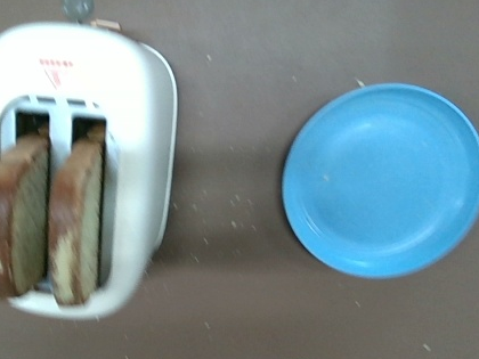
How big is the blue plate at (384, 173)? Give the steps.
Real span ≈ 19.6 cm
Edges: (312, 253), (456, 108)
Span in the image = √((456 - 312)² + (253 - 108)²) = 204 px
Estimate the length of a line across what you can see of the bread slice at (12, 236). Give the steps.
Real span ≈ 9.9 cm
Edges: (11, 297), (15, 145)
Span in the image = √((15 - 11)² + (297 - 145)²) = 152 px
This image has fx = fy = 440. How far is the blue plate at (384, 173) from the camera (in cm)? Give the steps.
Depth = focal length · real span / span in the image = 440 · 19.6 / 204 = 42.3 cm
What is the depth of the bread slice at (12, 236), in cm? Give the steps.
Depth = focal length · real span / span in the image = 440 · 9.9 / 152 = 28.7 cm
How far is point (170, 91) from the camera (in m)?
0.414
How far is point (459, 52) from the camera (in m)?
0.429
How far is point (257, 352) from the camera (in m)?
0.524
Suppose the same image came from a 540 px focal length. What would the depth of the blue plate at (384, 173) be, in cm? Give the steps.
Depth = focal length · real span / span in the image = 540 · 19.6 / 204 = 51.9 cm
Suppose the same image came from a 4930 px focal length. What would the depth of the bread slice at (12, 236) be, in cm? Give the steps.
Depth = focal length · real span / span in the image = 4930 · 9.9 / 152 = 321.1 cm
